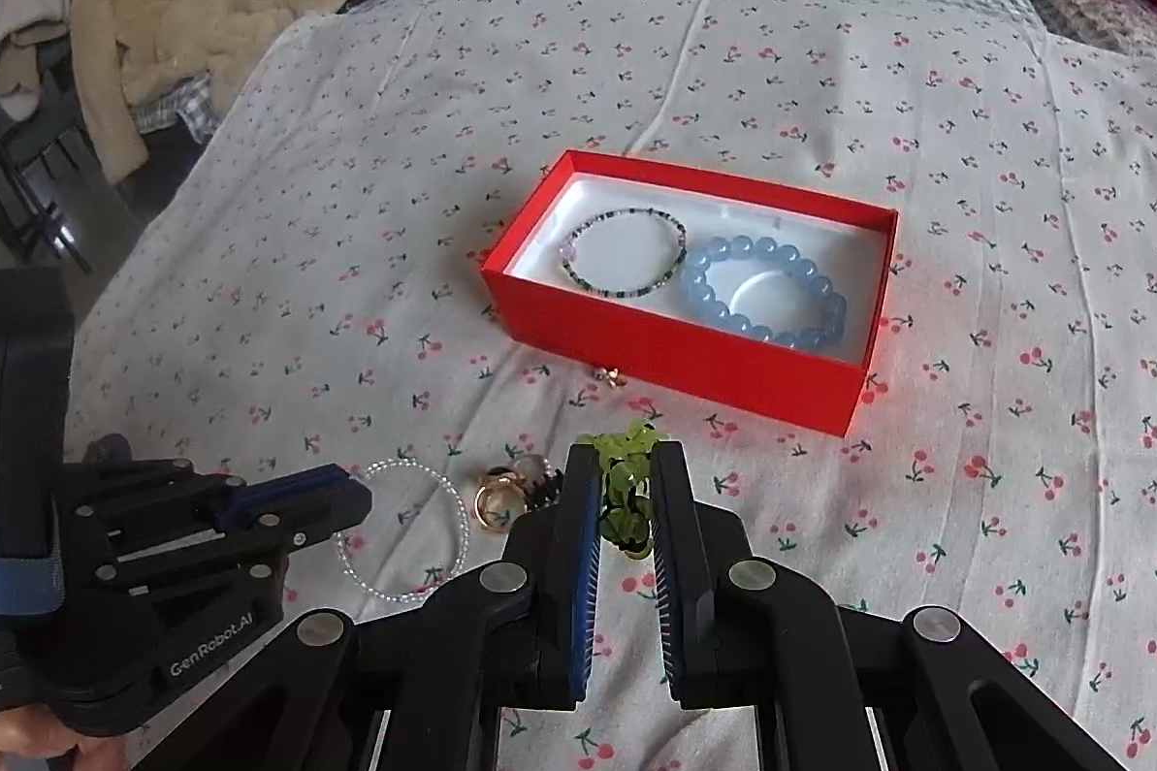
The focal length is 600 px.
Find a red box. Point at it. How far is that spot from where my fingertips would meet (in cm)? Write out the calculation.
Where the fingertips would meet: pixel (632, 474), depth ≈ 12.9 cm
Red box: pixel (805, 390), depth ≈ 23.4 cm
Ahead = object depth - fingertip depth = 23.4 - 12.9 = 10.5 cm
Right of the fingertips ≈ 7.1 cm
Down from the fingertips ≈ -0.4 cm
Total distance = sqrt(ahead^2 + right^2 + down^2) = sqrt(10.5^2 + 7.1^2 + (-0.4)^2) = 12.7 cm
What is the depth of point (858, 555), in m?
0.208
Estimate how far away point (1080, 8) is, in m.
0.498
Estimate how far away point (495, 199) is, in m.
0.381
